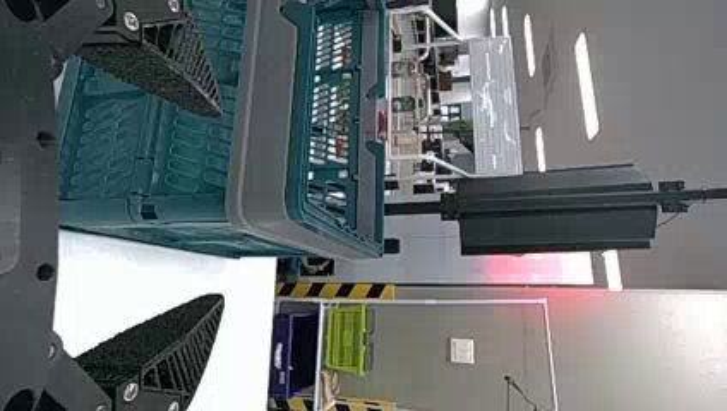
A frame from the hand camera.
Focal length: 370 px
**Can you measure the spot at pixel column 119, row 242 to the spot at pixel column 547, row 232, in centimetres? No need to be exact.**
Roughly 143 centimetres.

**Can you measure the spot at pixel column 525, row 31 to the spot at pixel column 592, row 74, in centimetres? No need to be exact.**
Roughly 140 centimetres.

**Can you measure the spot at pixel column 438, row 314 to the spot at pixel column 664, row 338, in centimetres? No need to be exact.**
Roughly 110 centimetres.

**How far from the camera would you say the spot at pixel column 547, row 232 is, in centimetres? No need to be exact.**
Roughly 145 centimetres.

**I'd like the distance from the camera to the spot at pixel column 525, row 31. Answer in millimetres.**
Roughly 4888 millimetres.

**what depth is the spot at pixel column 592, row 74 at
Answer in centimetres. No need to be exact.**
Roughly 387 centimetres.

